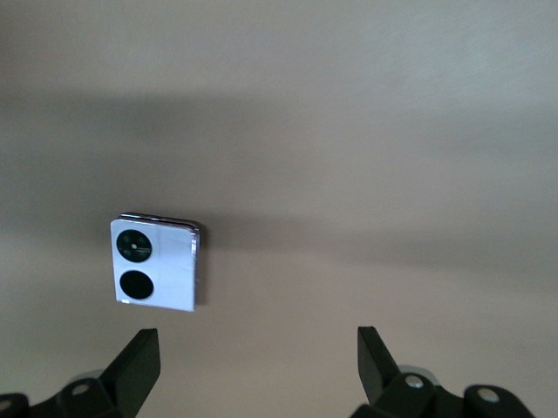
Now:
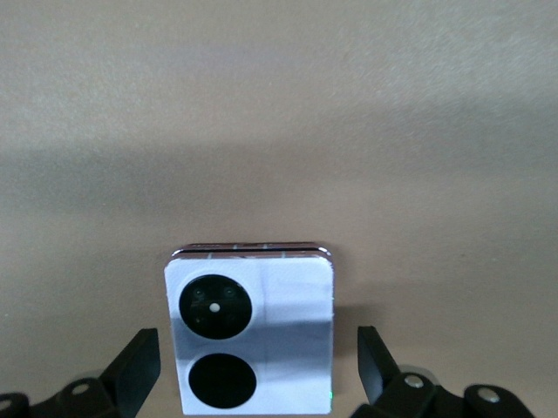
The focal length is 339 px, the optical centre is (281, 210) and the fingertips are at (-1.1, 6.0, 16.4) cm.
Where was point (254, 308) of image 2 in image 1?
[153, 249]
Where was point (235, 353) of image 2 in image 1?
[143, 271]
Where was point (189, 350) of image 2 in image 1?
[120, 266]
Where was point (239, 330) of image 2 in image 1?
[145, 259]
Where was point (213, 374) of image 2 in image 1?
[131, 280]
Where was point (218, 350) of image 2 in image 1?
[134, 268]
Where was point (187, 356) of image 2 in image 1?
[119, 269]
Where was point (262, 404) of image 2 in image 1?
[157, 300]
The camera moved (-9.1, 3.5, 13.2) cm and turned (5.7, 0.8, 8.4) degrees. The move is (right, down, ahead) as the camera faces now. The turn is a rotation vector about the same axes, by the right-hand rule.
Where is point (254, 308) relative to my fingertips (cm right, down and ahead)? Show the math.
Same point in image 1: (153, 249)
Lens distortion: small
Corrected for the turn = (153, 249) rotated by (-5.7, -0.8, -8.4) degrees = (155, 303)
Disparity in x = 155 - 254 = -99 px
Pixels from centre = 155 - 281 = -126 px
Depth = (focal length × move right - pixels from centre × move ahead) / disparity = (339 × (-9.1) - (-126) × 13.2) / (-99) = (-3084.9 - (-1663.2)) / (-99) = -1421.7 / (-99) = 14.4 cm
Right of the camera = (x - centre x) × depth / focal length = (254 - 281) × 14.4 / 339 = -1.1 cm
Down from the camera = (y - centre y) × depth / focal length = (308 - 210) × 14.4 / 339 = 4.2 cm
From the fingertips = (right, down, depth) - fingertips = (-1.1, 4.2, 14.4) - (-1.1, 6.0, 16.4) = (0.0, -1.8, -2.0) cm
Between the fingers? no
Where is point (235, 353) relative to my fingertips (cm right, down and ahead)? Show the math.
Same point in image 1: (143, 271)
Lens distortion: small
Corrected for the turn = (143, 271) rotated by (-5.7, -0.8, -8.4) degrees = (147, 328)
Disparity in x = 147 - 235 = -88 px
Pixels from centre = 147 - 281 = -134 px
Depth = (focal length × move right - pixels from centre × move ahead) / disparity = (339 × (-9.1) - (-134) × 13.2) / (-88) = (-3084.9 - (-1768.8)) / (-88) = -1316.1 / (-88) = 15.0 cm
Right of the camera = (x - centre x) × depth / focal length = (235 - 281) × 15.0 / 339 = -2.0 cm
Down from the camera = (y - centre y) × depth / focal length = (353 - 210) × 15.0 / 339 = 6.3 cm
From the fingertips = (right, down, depth) - fingertips = (-2.0, 6.3, 15.0) - (-1.1, 6.0, 16.4) = (-0.9, 0.3, -1.4) cm
Between the fingers? yes
